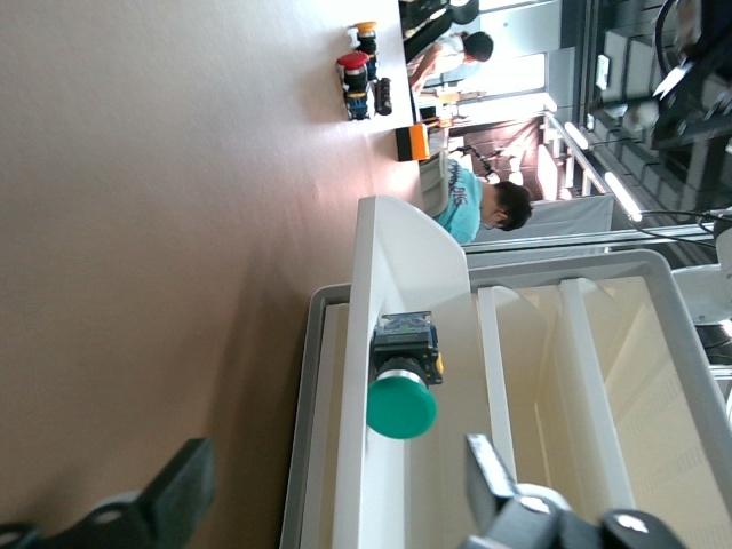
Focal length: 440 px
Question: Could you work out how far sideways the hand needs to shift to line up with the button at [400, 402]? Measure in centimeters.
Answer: 2.6 centimeters right

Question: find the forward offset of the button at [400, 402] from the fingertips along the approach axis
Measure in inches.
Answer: ~2.5 inches

